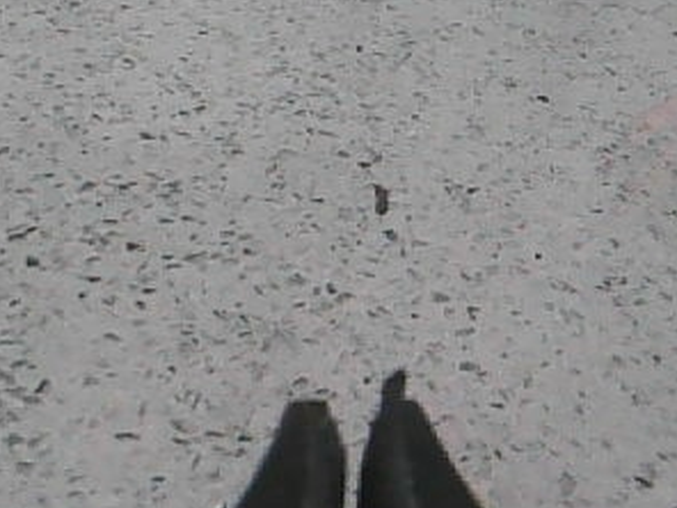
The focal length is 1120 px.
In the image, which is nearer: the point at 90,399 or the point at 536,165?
the point at 90,399

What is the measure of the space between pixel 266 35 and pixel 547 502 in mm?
138

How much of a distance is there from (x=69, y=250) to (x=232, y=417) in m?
0.045

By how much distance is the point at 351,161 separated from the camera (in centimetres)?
23.3

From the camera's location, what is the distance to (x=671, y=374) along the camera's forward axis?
0.660 feet

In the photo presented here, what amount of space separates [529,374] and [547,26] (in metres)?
0.134

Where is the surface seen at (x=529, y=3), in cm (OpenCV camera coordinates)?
(5.3, -6.9, 30.7)

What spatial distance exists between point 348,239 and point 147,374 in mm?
51

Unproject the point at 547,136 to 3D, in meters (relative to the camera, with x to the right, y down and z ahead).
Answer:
(0.048, -0.027, 0.256)

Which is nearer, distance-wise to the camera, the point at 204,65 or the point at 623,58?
the point at 204,65

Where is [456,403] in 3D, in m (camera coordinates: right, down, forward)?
(0.019, 0.024, 0.186)

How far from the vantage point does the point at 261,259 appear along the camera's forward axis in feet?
0.671

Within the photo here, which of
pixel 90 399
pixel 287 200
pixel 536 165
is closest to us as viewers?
pixel 90 399

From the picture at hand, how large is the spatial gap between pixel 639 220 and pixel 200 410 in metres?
0.108

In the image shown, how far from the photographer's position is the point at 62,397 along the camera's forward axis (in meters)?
0.173

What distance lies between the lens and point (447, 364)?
7.59 inches

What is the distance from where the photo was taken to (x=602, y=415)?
0.625ft

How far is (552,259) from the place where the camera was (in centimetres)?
22.0

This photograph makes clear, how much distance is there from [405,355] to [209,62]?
94 mm

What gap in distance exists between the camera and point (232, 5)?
274 millimetres

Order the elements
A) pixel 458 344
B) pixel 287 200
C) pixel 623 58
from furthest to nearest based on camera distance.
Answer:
pixel 623 58 → pixel 287 200 → pixel 458 344

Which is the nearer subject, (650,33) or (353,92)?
(353,92)

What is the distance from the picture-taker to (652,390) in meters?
0.197
